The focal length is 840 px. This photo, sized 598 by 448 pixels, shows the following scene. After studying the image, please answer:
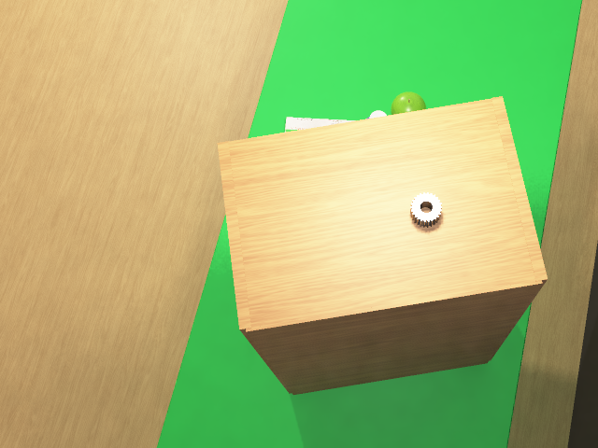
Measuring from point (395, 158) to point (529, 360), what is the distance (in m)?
1.29

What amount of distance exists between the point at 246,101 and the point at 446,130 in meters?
1.49

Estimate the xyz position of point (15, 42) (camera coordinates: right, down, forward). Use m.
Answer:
(-0.851, -0.546, 2.572)

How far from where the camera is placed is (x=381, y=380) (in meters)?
1.43

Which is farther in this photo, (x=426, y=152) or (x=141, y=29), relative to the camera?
(x=141, y=29)

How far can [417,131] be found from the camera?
1.00 metres

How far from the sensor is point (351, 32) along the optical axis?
1.66m

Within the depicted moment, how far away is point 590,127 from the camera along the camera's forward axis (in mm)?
2310

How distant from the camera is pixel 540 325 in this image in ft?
7.04

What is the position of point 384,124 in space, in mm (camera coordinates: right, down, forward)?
(103, -120, 1010)

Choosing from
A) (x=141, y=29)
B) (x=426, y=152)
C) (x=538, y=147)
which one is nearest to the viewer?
(x=426, y=152)

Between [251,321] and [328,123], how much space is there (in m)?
0.70

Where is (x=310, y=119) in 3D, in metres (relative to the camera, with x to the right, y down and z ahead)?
(0.022, -0.197, 1.581)

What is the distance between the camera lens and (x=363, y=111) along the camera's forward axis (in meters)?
1.60

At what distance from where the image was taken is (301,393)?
143.6 centimetres

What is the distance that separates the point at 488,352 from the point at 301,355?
1.177 ft

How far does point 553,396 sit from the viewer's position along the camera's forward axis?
2.09m

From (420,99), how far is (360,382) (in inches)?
20.68

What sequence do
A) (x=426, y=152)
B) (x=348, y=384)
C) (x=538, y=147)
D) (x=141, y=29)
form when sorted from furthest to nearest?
(x=141, y=29) > (x=538, y=147) > (x=348, y=384) > (x=426, y=152)

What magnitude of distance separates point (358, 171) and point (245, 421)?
61.5 cm

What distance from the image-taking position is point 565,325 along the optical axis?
2.14 metres
